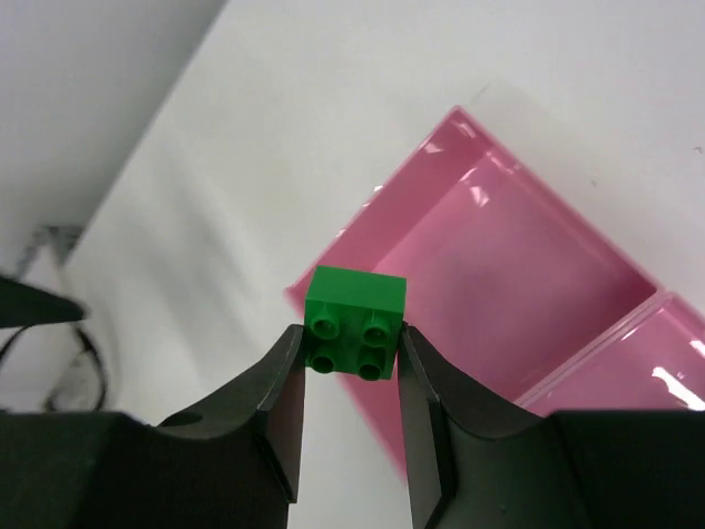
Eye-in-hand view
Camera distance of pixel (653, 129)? Approx. 26.6 cm.
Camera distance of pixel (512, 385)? Approx. 28.7 cm.
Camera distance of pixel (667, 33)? Approx. 26.9 cm.
